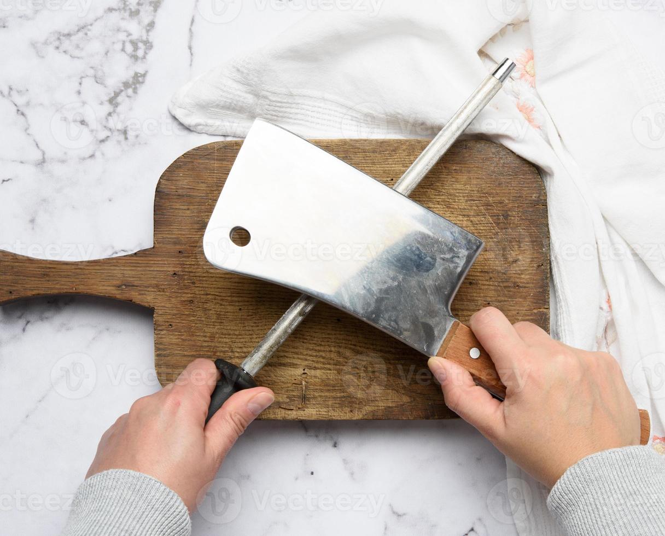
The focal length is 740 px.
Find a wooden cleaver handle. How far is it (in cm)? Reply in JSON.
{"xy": [488, 373], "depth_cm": 47.1}
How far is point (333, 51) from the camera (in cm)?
53.5
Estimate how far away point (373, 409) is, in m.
0.51
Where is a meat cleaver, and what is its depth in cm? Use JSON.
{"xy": [346, 250], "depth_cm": 46.8}
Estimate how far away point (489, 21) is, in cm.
52.8
